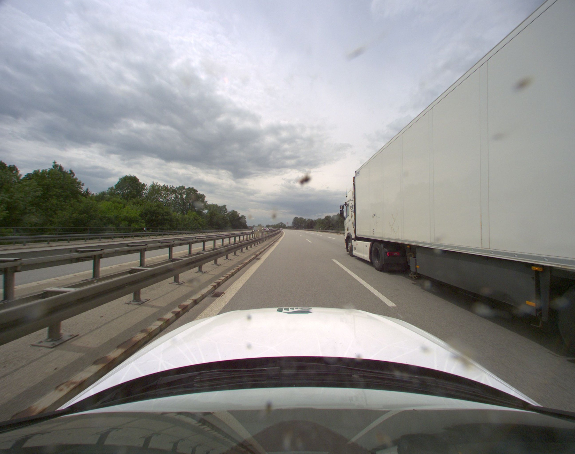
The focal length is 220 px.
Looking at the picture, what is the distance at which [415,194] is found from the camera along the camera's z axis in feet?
16.3

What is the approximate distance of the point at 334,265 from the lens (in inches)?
333

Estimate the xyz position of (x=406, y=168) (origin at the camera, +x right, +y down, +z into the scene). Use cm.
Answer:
(288, -143, 540)

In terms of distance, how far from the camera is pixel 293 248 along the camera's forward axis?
15652mm

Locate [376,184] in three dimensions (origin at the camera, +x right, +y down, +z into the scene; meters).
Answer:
(2.89, -1.39, 7.32)

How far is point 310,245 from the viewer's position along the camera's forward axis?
58.5 feet

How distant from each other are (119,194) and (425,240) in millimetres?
93668

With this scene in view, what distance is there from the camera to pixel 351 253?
1209 cm

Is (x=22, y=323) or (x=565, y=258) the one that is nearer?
(x=22, y=323)

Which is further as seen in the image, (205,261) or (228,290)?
(205,261)

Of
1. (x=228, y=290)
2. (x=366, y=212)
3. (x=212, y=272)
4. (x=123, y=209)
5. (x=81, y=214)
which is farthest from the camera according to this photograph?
(x=123, y=209)

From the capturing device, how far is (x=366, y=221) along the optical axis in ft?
27.4

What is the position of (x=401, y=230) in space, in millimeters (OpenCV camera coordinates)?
(2893, 134, 5643)

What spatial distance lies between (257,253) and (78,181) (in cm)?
4918

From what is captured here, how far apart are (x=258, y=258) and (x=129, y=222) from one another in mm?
39249

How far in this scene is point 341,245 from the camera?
1789cm

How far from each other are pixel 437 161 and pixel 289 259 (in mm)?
7385

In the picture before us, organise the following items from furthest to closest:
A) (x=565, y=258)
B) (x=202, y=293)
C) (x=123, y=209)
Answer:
1. (x=123, y=209)
2. (x=202, y=293)
3. (x=565, y=258)

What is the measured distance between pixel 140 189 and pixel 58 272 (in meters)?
84.9

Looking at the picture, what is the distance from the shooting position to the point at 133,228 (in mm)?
37564

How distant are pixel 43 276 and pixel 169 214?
44798 mm

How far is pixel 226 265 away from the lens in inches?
310

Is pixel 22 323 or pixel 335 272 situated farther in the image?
pixel 335 272
